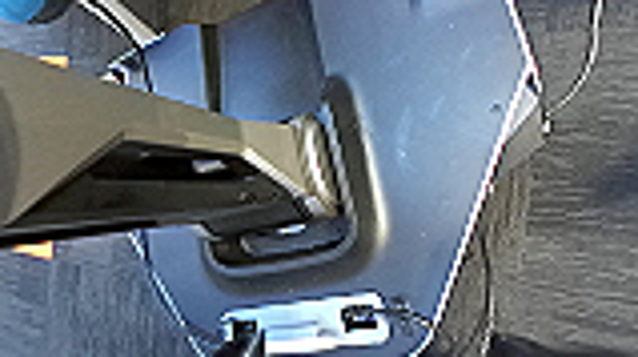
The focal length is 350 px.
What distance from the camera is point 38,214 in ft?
0.494

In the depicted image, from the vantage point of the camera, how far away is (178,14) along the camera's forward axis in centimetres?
88.8

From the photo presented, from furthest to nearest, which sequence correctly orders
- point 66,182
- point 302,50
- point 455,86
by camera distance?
point 302,50, point 455,86, point 66,182

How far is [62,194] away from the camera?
16.1 cm

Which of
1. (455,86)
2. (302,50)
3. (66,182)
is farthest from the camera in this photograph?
(302,50)

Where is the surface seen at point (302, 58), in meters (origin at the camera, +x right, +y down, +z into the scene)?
(-0.024, -0.182, 0.530)

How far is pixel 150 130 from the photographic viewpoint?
212 millimetres

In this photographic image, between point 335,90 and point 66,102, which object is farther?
point 335,90

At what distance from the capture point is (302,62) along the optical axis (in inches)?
20.81

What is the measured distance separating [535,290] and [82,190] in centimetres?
69.6

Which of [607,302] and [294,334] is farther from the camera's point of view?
[607,302]

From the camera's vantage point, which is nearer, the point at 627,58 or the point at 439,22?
the point at 439,22

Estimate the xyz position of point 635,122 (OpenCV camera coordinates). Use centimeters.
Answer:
(51.9, -9.2, 57.5)

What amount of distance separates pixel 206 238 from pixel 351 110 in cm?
25.3

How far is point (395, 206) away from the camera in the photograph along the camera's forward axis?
41.7 centimetres

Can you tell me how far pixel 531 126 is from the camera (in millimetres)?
415

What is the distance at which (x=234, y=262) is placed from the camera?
1.569 feet

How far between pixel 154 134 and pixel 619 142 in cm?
70.7

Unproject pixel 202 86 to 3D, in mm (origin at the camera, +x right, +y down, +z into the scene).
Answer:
(-183, -145, 549)

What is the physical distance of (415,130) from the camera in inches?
16.51

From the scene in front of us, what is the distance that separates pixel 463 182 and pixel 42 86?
375mm

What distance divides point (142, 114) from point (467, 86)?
0.346 m

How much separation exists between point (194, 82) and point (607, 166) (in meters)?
0.697
